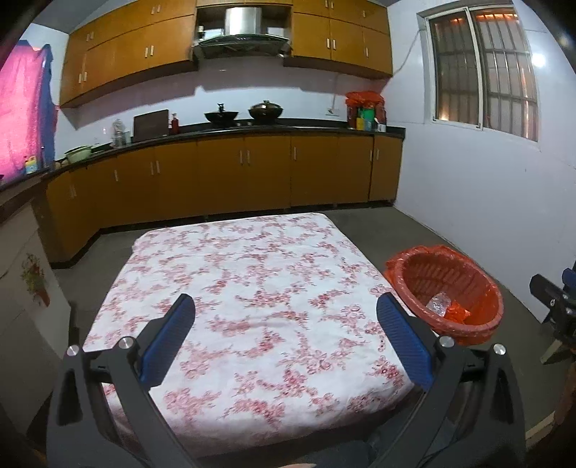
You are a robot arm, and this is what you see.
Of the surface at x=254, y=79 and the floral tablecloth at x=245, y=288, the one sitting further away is the surface at x=254, y=79.
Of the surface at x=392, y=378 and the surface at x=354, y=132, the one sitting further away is the surface at x=354, y=132.
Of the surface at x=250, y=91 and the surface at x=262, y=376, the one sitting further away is the surface at x=250, y=91.
